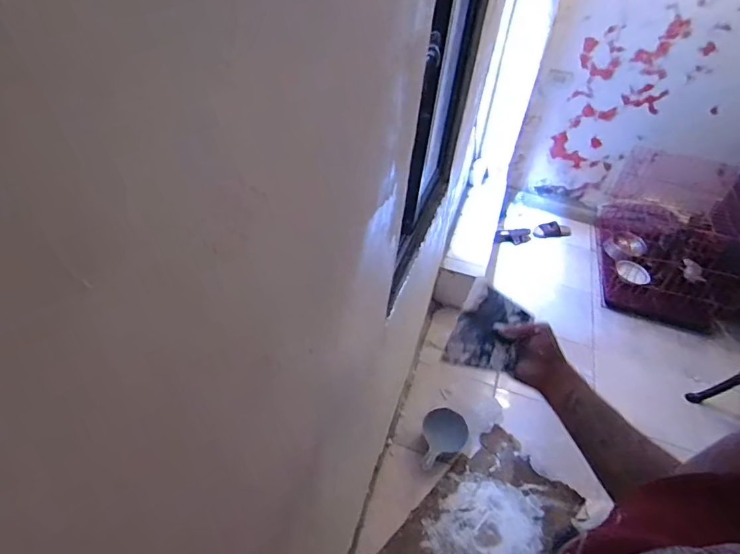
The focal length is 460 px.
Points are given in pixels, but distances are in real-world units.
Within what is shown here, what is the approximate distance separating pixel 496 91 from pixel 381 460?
80.46 inches

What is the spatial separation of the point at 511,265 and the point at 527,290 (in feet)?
0.68

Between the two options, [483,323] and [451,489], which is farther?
[451,489]

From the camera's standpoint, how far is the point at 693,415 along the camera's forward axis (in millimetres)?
2036

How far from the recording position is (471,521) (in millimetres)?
1534

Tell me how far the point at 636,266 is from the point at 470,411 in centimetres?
132.9

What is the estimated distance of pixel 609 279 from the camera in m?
2.45

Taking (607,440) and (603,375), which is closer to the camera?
(607,440)

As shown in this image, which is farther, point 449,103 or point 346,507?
point 346,507

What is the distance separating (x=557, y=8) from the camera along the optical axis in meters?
2.33

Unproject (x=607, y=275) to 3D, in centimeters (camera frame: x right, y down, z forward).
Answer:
(126.6, -0.9, 243.4)

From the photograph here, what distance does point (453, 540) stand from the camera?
1482 mm

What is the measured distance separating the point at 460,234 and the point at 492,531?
71.23 inches

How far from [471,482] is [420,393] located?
0.38m

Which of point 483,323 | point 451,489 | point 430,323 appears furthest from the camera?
point 430,323

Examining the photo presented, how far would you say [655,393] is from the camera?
212.6 cm

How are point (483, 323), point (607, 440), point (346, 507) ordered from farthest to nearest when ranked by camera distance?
1. point (346, 507)
2. point (483, 323)
3. point (607, 440)

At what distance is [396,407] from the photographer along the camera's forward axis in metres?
1.80

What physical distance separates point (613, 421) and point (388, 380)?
1.32m

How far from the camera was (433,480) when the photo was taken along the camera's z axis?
1610 millimetres

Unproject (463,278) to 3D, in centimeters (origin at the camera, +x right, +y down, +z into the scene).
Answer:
(44.6, 0.8, 218.4)

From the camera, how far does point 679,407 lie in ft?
6.78

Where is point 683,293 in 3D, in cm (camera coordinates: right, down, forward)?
(161.9, 8.7, 235.1)
